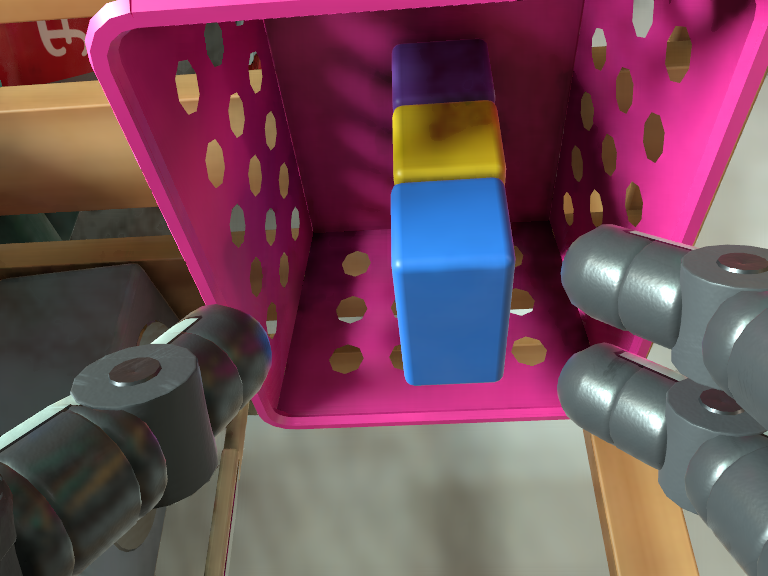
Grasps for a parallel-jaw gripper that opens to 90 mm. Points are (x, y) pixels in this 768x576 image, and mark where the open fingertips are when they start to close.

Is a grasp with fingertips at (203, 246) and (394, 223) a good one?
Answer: No

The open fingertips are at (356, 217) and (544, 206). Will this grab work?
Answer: Yes

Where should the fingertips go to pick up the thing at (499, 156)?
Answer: [[360, 249], [540, 240]]

